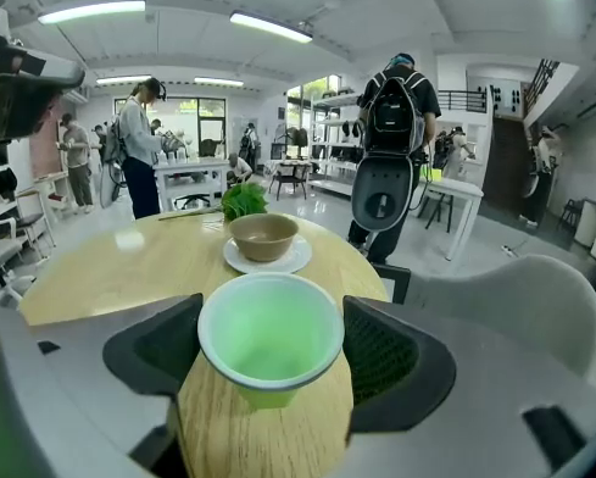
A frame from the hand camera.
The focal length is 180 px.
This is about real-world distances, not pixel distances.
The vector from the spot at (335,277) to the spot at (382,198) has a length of 35.5 inches.
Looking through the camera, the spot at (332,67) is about 115.0 inches away.
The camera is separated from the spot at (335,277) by 11.1 inches.
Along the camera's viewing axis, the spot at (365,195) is 40.2 inches out.
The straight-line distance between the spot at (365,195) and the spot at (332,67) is 152.5 inches.
